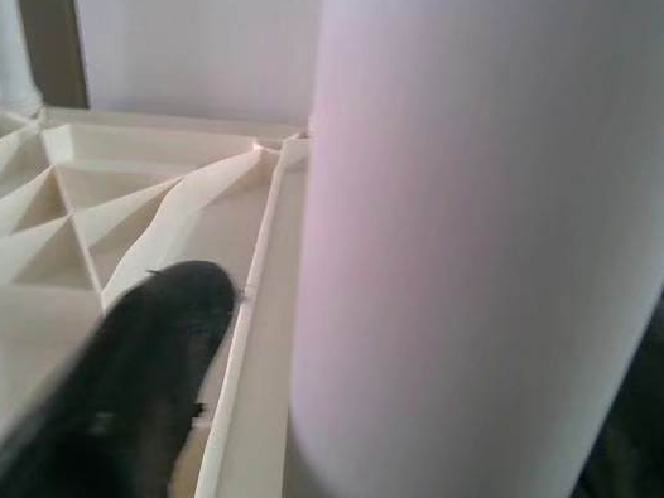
(1) Estimate the distance from the camera to the spot at pixel (28, 43). Answer in inches.
Solution: 20.5 inches
(2) Give the pixel coordinates of a leg.
Solution: (480, 236)
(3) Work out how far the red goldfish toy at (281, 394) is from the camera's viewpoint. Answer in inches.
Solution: There isn't a red goldfish toy in this view.
